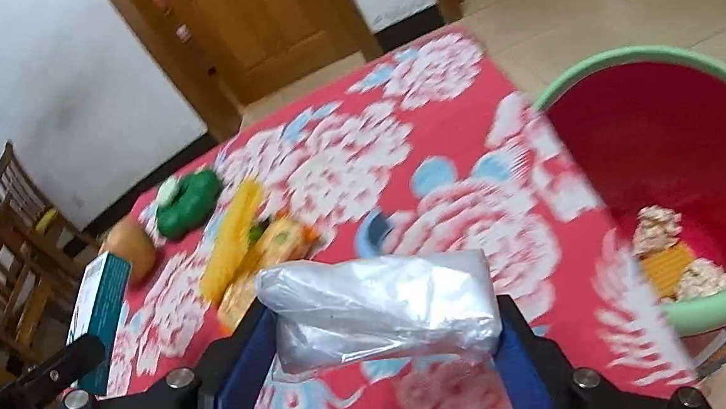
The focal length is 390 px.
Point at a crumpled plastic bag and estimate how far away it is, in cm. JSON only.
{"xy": [380, 308], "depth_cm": 10.5}
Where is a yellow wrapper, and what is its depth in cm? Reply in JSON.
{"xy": [239, 238], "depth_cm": 25.0}
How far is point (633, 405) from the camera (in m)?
0.06
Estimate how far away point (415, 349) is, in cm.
10.3
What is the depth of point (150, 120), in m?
1.77
